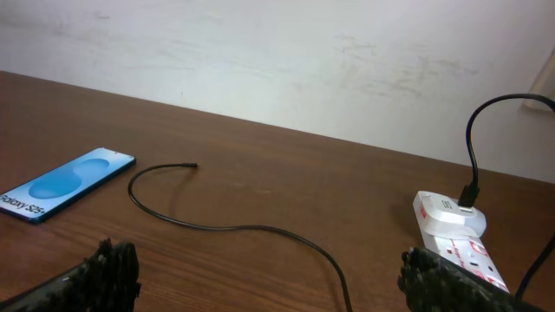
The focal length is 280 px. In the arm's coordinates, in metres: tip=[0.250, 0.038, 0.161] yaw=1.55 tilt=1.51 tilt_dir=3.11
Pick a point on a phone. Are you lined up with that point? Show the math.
Phone: pixel (31, 203)
Spot straight below the gripper: below the image
Gap right in the image ~ -0.269 m
Gap up in the image ~ 0.193 m
Image right, in the arm's axes = (cos(yaw), sin(yaw)) = (cos(1.55), sin(1.55)) = (0.021, 1.000)
Image up, in the arm's axes = (-sin(yaw), cos(yaw)) = (-1.000, 0.021)
Move = gap right * image right + gap up * image up = -0.269 * (0.021, 1.000) + 0.193 * (-1.000, 0.021) = (-0.199, -0.265) m
New position = tip + move = (0.250, 0.038) + (-0.199, -0.265) = (0.051, -0.227) m
Distance to move = sqrt((-0.199)**2 + (-0.265)**2) = 0.331 m
Lined up (within 0.02 m)? 0.331 >= 0.02, so no
